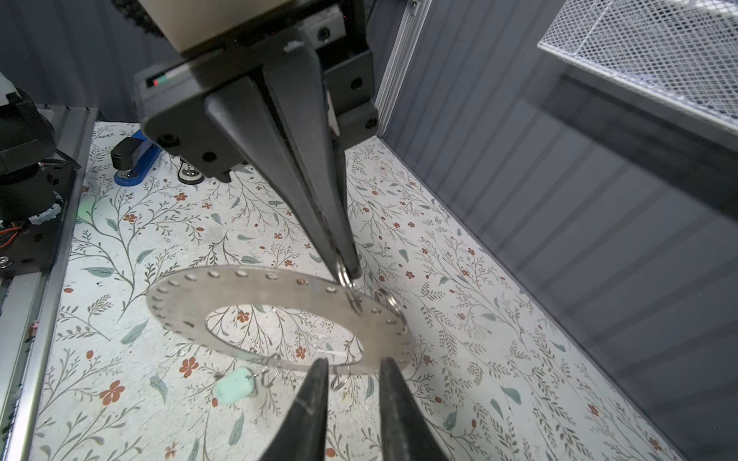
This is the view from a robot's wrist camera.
[request] Which is the far one, the point at <103, 128> or the point at <393, 384>? Tell me briefly.
[reply] The point at <103, 128> is the more distant one.
[request] I need to know if the point at <525, 204> is closer than 10 inches to the camera. Answer yes or no.
[reply] no
[request] How far does the point at <294, 420> sit from the point at <137, 435> (inches)? Tell me briefly.
[reply] That's roughly 11.4 inches.
[request] The point at <294, 420> is how far from the camera (inches)? Tell me briefly.
[reply] Roughly 2.5 inches from the viewpoint.
[request] The point at <246, 399> vs the point at <305, 222>: is the first one nearer the camera? Answer yes or no.
[reply] no
